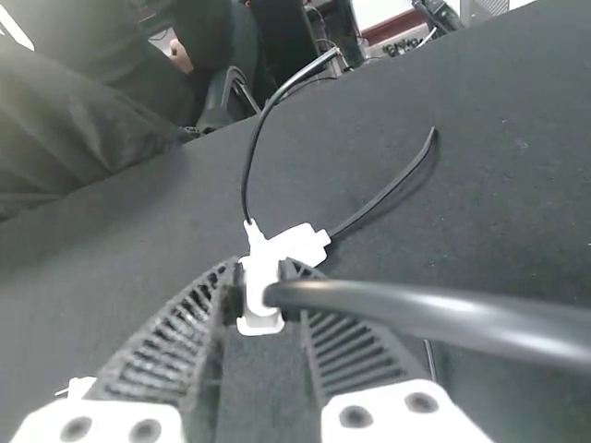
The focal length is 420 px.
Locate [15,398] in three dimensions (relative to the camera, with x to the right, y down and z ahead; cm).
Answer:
(-22.0, 14.6, 33.5)

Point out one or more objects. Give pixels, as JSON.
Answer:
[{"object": "white plug", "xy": [259, 313]}]

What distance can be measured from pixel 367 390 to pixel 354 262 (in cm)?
20.7

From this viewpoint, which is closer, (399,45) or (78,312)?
(78,312)

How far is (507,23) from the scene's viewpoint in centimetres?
37.4

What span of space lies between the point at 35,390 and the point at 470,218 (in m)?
0.35

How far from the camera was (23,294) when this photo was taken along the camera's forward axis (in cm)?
41.5

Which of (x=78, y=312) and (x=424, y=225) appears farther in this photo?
(x=78, y=312)

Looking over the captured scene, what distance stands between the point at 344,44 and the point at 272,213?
140.0 centimetres

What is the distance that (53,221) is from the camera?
18.89 inches

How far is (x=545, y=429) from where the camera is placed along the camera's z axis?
19.1 cm

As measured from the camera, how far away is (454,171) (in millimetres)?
299

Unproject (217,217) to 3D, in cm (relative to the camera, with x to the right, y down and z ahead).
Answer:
(-6.5, 0.1, 37.1)

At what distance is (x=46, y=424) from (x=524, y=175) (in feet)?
0.94

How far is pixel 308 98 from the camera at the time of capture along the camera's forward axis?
425 mm

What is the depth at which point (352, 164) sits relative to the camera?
13.52 inches

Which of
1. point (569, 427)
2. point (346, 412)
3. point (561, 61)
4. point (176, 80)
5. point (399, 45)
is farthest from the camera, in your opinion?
point (399, 45)

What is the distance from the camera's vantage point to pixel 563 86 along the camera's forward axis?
30.6cm
